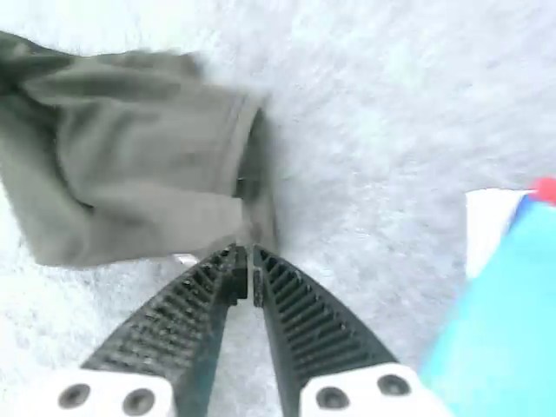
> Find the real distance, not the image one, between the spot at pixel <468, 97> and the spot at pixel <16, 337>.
Somewhere around 0.40 metres.
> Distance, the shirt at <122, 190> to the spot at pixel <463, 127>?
Looks like 0.23 metres.
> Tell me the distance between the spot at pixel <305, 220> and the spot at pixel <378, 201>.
Around 0.05 metres, point to point.
